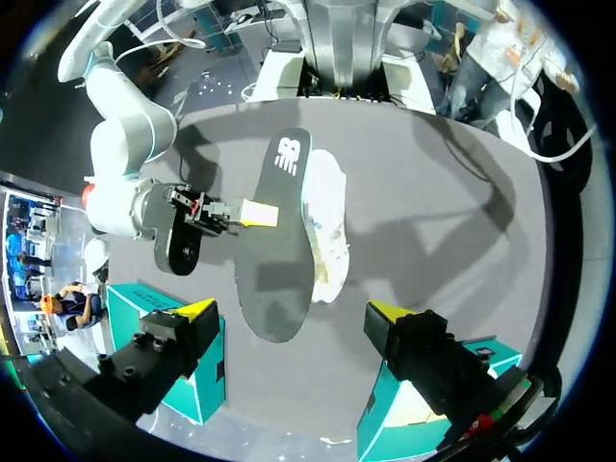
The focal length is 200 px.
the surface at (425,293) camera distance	0.38 meters.
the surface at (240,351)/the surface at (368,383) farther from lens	The surface at (240,351).
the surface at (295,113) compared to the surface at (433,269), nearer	The surface at (433,269).
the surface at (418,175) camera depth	0.41 meters.
